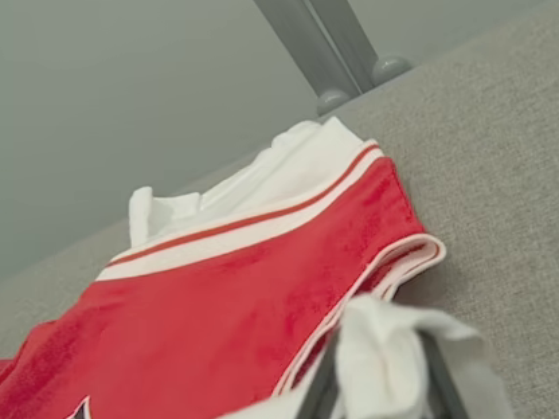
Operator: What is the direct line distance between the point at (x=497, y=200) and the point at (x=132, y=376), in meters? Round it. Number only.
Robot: 0.16
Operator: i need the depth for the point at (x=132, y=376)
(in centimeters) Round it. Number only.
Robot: 26
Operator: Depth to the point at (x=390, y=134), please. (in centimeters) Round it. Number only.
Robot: 33
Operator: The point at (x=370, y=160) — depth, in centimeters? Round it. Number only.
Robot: 28
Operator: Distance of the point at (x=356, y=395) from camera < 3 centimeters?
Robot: No
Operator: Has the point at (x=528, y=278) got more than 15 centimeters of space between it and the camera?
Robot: Yes
